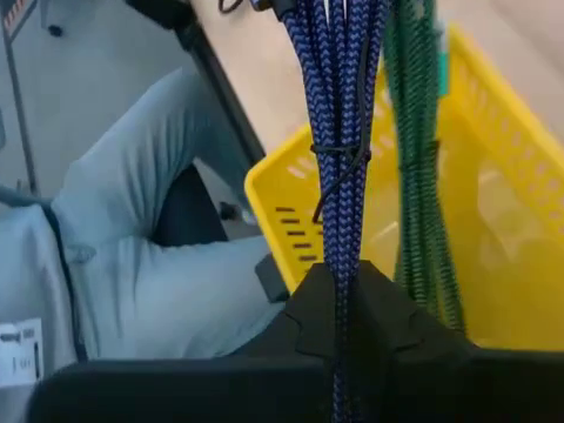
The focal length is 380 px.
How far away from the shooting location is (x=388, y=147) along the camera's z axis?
0.653 feet

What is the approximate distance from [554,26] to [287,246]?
6.33 inches

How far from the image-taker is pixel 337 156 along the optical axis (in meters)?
0.099

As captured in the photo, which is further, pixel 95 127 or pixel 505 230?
pixel 95 127

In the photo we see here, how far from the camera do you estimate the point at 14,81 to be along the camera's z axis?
2.686 metres

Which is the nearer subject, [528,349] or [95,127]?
[528,349]

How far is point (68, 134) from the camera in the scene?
7.161ft

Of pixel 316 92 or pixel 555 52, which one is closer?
pixel 316 92

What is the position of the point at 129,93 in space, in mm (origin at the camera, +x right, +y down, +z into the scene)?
(-729, -568, 1874)

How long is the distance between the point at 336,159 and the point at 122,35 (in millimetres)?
2226

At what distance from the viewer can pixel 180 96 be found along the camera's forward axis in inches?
31.46

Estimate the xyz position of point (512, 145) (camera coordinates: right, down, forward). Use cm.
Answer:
(9.0, -2.6, 14.4)

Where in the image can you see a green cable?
(421,176)

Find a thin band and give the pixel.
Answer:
(336,149)

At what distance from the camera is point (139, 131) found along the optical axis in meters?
0.767

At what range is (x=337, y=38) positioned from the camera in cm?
9.8

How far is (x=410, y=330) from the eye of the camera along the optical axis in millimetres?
66

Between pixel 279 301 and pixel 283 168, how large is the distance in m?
0.105

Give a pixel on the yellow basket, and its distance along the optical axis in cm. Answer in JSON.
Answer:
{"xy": [539, 223], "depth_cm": 16.4}

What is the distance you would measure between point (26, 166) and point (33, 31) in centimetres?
93.1
